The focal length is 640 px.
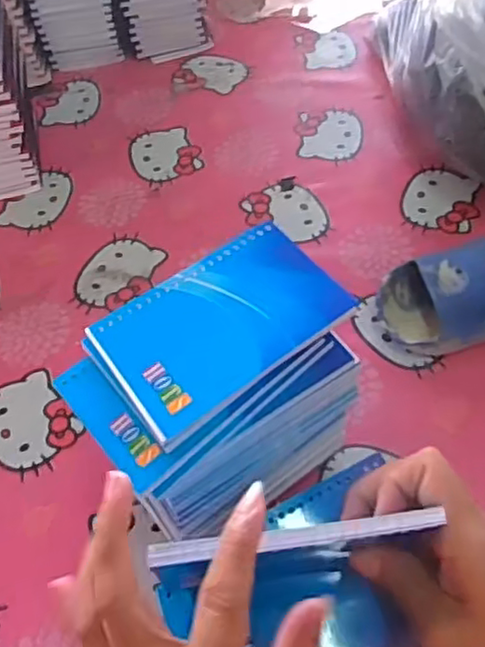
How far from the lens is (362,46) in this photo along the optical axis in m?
0.762

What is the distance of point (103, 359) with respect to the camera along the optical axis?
355 millimetres

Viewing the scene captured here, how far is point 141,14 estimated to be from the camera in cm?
71.1

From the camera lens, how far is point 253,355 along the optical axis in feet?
1.164

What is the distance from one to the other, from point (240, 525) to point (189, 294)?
0.144 m

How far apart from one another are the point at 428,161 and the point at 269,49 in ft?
0.859

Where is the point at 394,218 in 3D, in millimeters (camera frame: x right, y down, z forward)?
(146, -104, 621)

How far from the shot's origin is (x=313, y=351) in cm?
37.3

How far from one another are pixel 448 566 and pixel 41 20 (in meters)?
0.676

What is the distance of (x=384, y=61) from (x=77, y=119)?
362 millimetres

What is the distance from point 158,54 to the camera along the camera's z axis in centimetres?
75.7

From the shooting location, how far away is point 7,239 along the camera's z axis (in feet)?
2.038

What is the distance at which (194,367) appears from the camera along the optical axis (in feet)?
1.149

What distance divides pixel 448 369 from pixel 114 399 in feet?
0.973

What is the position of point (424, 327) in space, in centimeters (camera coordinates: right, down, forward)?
(14.9, -0.1, 54.4)

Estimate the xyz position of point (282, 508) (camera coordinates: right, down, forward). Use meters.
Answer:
(0.021, 0.100, 0.377)

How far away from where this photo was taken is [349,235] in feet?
2.006
